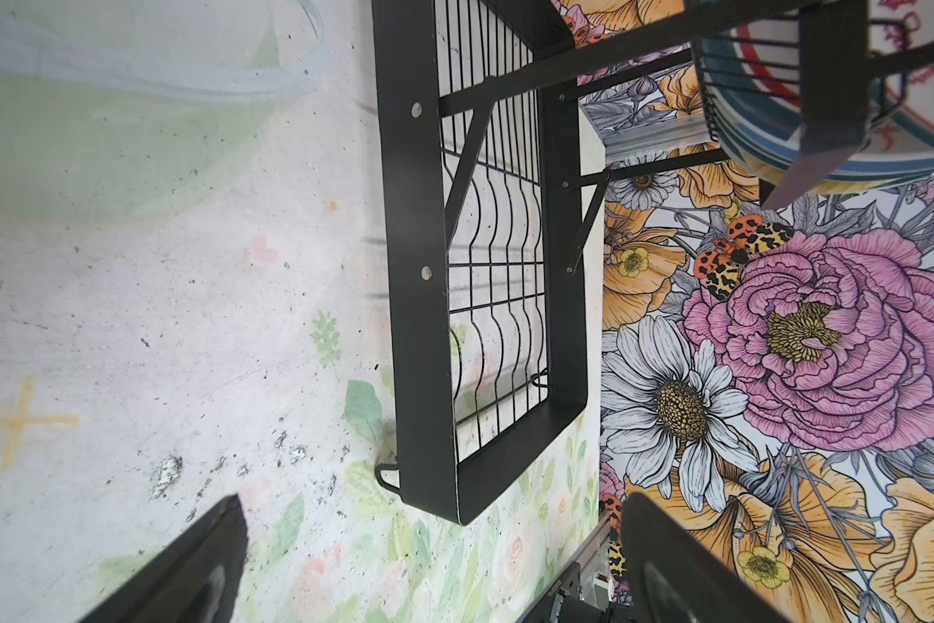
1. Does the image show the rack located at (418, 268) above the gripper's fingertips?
Yes.
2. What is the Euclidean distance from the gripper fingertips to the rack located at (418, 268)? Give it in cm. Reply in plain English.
That's about 16.6 centimetres.
